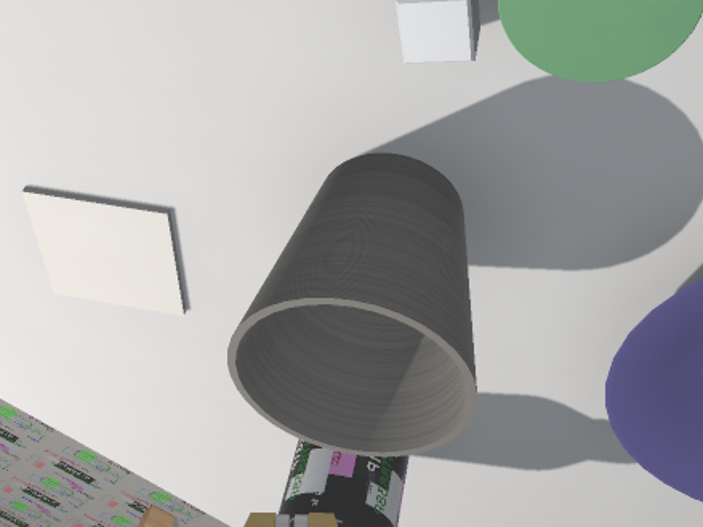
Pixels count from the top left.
- camera proximity the tile near (108, 250) vs the surface at (450, 210): the surface at (450, 210)
- depth of the surface at (327, 388): 325 millimetres
- the cup near (356, 358) behind the cube near (439, 13) (depth): 81 millimetres
- farther object (the surface at (152, 513) | the surface at (586, 422)): the surface at (152, 513)
- depth of the surface at (684, 119): 290 millimetres
